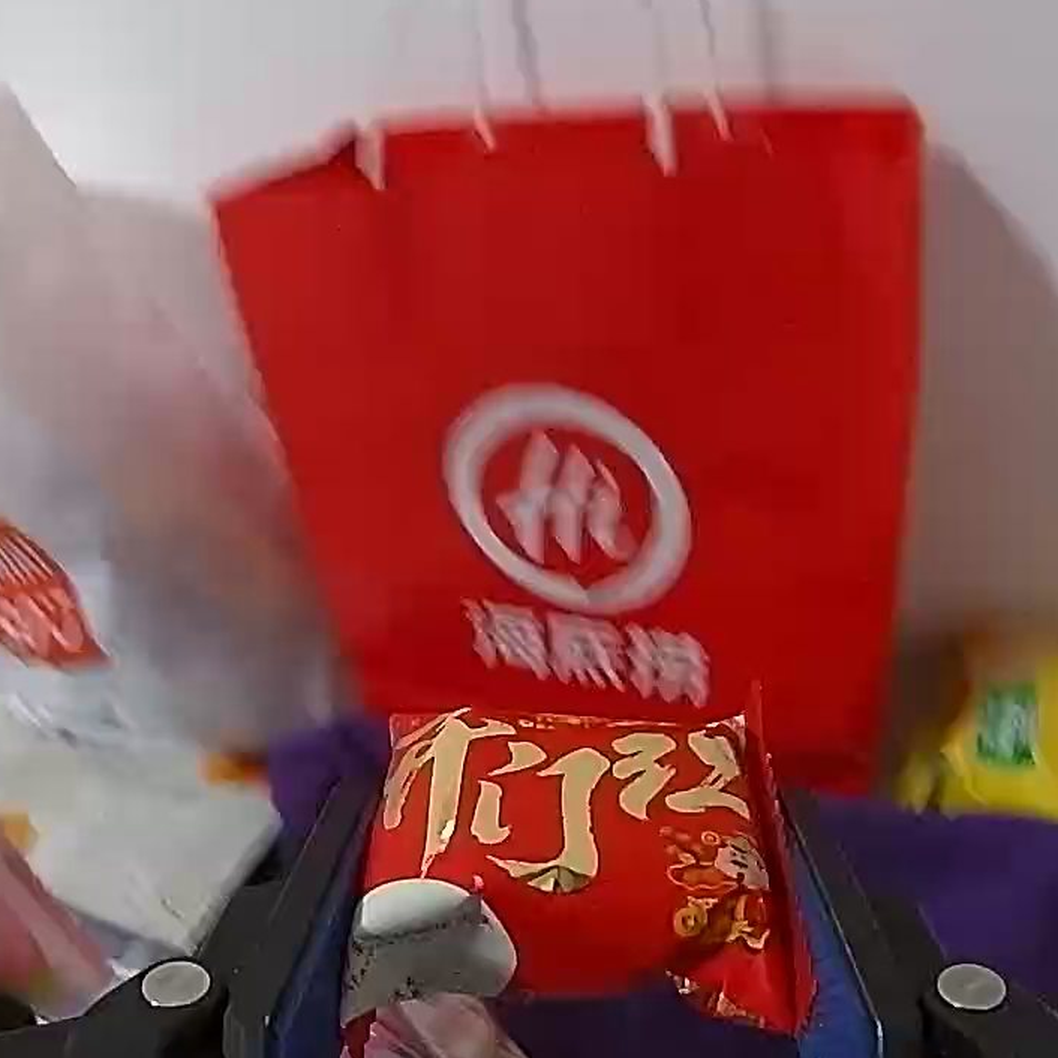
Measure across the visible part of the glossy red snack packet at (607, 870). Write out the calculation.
Real span ≈ 4.9 cm
Edges: (366, 865), (785, 874)
Span in the image = √((785 - 366)² + (874 - 865)²) = 419 px
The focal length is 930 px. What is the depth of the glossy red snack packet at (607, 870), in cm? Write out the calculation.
Depth = focal length · real span / span in the image = 930 · 4.9 / 419 = 10.9 cm
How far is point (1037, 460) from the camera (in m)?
0.358
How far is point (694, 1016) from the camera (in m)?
0.304
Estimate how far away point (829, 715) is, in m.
0.325
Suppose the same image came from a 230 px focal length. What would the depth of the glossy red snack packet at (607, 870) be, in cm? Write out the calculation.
Depth = focal length · real span / span in the image = 230 · 4.9 / 419 = 2.7 cm
